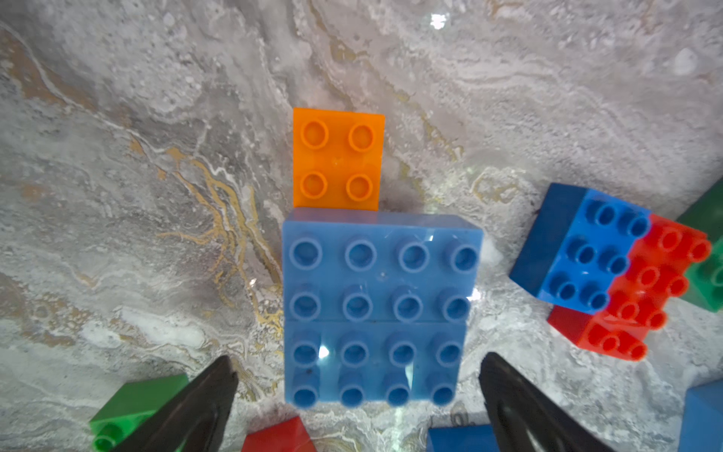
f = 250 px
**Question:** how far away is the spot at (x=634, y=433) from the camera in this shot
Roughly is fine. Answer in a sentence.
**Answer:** From the lens, the spot at (x=634, y=433) is about 16 centimeters away.

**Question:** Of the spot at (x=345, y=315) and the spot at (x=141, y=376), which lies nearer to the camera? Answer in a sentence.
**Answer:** Between the spot at (x=345, y=315) and the spot at (x=141, y=376), the lens is nearest to the spot at (x=345, y=315).

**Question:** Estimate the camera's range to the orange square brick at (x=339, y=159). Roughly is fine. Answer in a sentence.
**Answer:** From the lens, the orange square brick at (x=339, y=159) is about 9 centimeters away.

